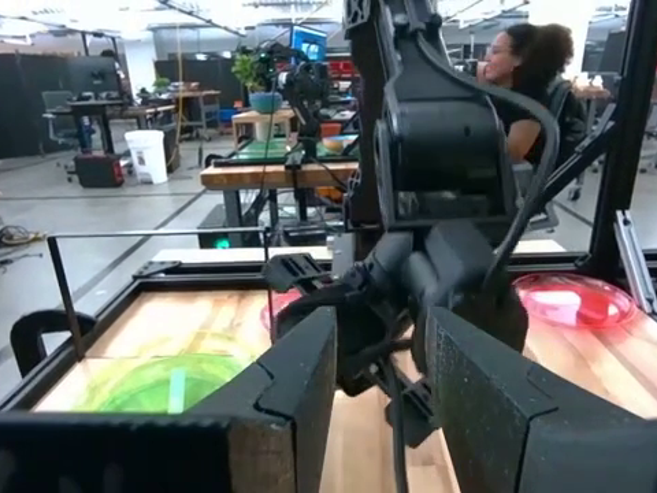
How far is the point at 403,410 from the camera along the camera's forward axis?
0.31 meters

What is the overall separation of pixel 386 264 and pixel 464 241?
0.05 metres

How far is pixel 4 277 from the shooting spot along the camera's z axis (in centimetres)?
292.8

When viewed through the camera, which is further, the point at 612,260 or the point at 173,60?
the point at 173,60

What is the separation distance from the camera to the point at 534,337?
0.54 meters

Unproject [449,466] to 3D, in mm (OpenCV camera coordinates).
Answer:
(103, 187, 369)

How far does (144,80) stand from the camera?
513.8cm

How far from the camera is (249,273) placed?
0.74 metres

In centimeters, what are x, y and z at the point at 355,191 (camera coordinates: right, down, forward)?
(3.9, -7.9, 63.2)

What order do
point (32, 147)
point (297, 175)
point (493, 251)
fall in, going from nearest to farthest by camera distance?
point (493, 251), point (297, 175), point (32, 147)

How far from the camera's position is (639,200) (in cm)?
349.1

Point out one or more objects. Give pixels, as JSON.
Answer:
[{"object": "seated person", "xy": [529, 69]}]

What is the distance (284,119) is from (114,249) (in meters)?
1.88

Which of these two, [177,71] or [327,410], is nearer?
[327,410]

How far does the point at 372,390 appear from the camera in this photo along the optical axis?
46.7 centimetres

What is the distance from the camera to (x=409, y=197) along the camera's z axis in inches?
10.62

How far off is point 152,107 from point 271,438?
5.61 meters

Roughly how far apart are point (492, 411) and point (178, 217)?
3.91 meters
